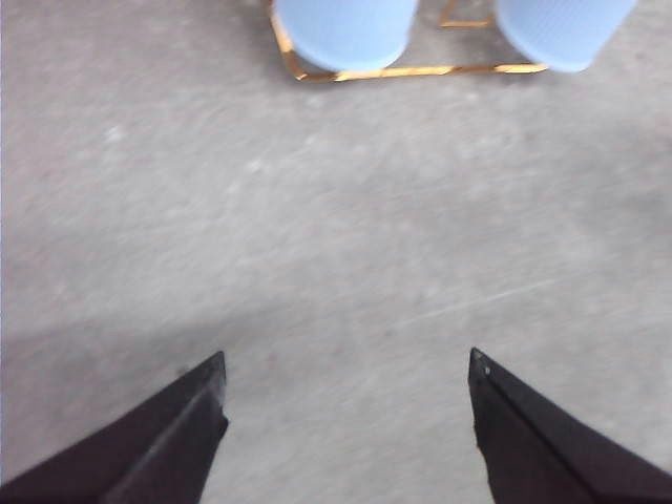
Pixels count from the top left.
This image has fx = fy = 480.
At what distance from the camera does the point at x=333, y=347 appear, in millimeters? 263
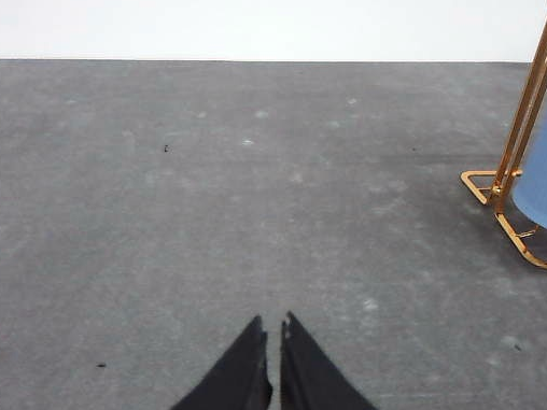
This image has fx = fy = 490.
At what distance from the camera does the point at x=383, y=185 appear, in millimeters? 412
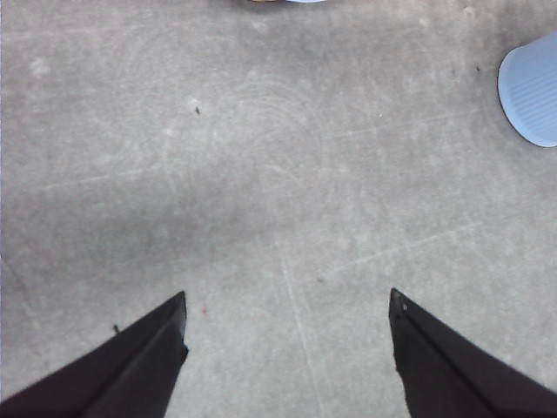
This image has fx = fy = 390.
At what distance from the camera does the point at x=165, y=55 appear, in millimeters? 229
